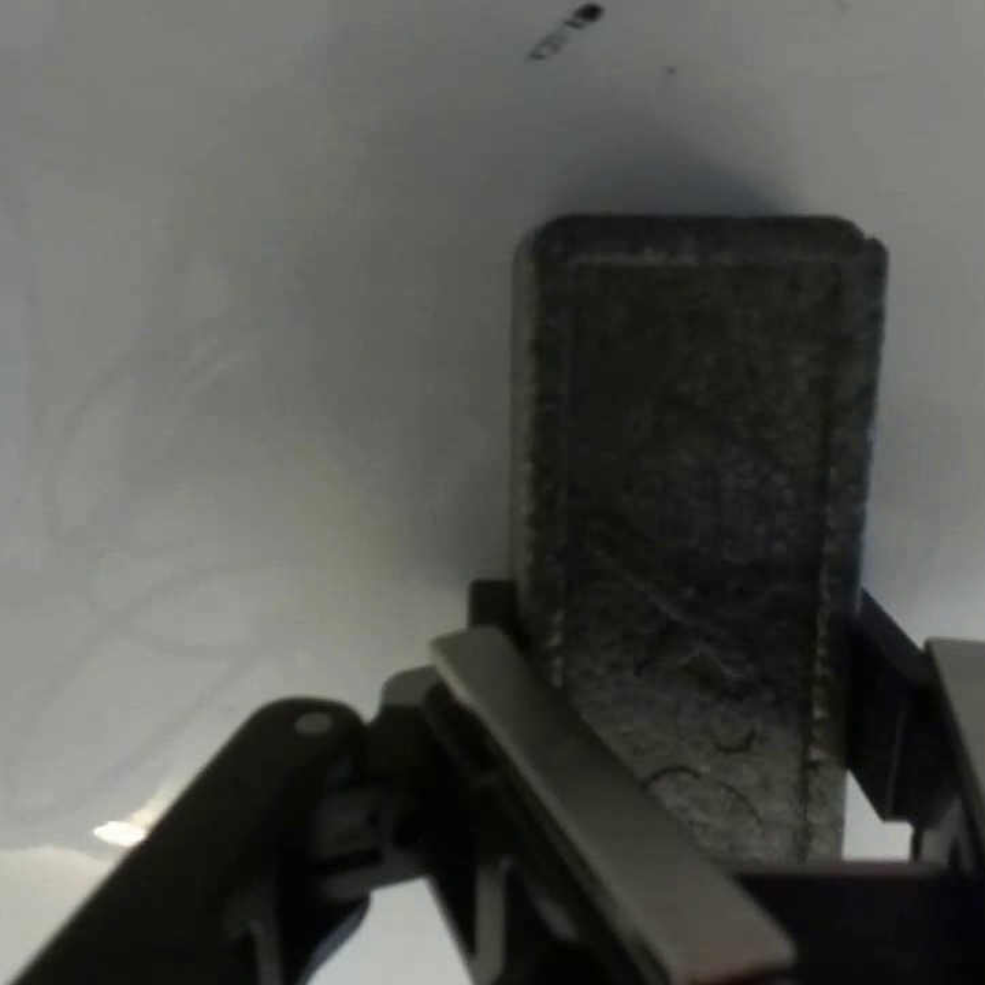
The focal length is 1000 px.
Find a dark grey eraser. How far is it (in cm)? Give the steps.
Location: (698, 438)
Edges: (511, 535), (862, 540)
Span in the image = sqrt((862 - 511)^2 + (540 - 535)^2) = 351 px
Actual span: about 4.9 cm
Depth = focal length * actual span / span in the image = 1000 * 4.9 / 351 = 14.0 cm
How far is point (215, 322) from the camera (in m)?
0.166
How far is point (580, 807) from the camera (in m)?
0.093
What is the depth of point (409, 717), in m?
0.125
